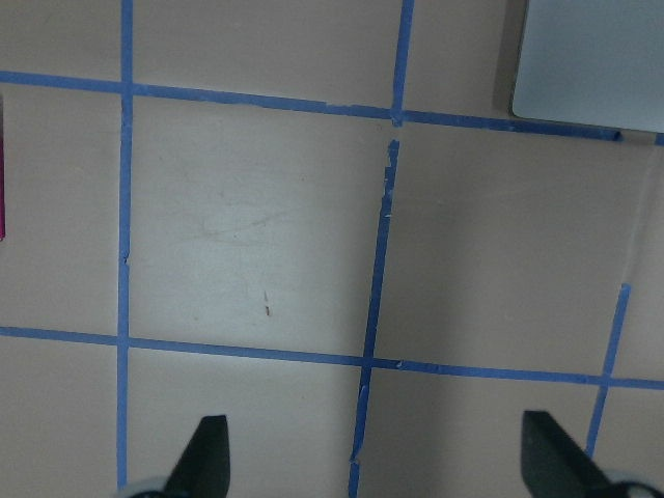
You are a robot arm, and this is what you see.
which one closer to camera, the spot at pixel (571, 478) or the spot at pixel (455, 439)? the spot at pixel (571, 478)
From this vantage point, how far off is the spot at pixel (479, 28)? 16.2 in
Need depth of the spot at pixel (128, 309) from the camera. 18.6 in
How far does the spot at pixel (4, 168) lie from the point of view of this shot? 17.3 in
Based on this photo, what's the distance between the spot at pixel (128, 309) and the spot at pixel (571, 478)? 17.7 in
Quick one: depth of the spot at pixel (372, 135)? 17.1 in
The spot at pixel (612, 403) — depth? 19.7 in
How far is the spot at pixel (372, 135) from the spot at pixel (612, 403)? 14.5 in
